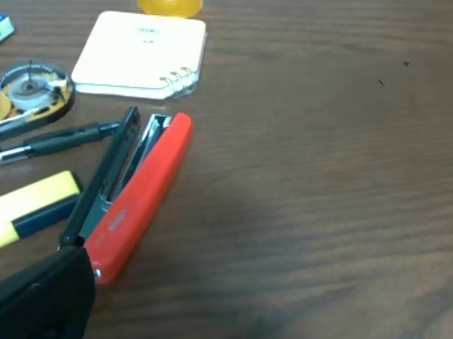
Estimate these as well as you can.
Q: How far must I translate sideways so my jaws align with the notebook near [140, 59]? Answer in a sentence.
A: The sideways correction needed to align the end effector with the notebook near [140, 59] is 9.7 centimeters to the left.
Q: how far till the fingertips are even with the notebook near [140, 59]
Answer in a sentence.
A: The along-axis distance from the fingertips to the notebook near [140, 59] works out to 20.7 centimeters.
